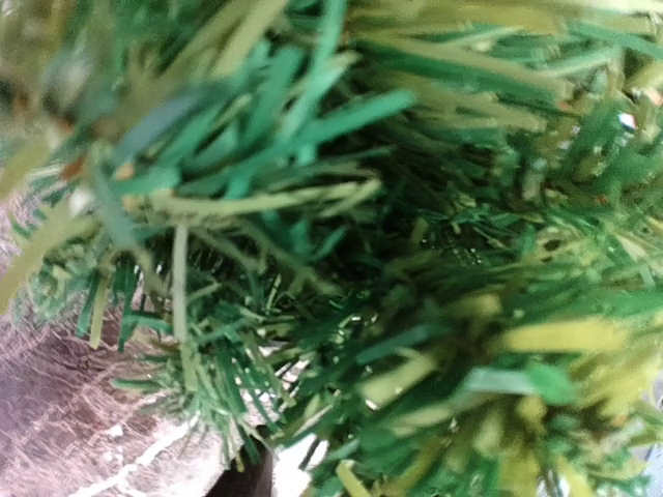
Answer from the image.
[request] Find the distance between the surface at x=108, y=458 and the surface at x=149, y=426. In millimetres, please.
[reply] 38 mm.
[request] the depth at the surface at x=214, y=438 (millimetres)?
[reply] 197 mm.
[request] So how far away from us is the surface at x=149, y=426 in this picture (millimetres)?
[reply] 184 mm.
